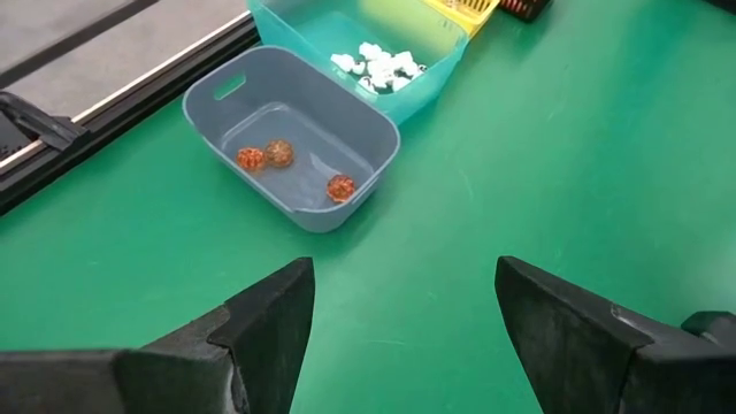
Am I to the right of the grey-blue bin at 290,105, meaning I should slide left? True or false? True
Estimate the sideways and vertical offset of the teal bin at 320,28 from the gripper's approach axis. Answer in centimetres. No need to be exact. Left 7 cm, up 11 cm
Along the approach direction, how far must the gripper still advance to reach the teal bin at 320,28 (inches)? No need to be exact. 14 in
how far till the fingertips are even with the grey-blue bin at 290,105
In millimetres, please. 266 mm
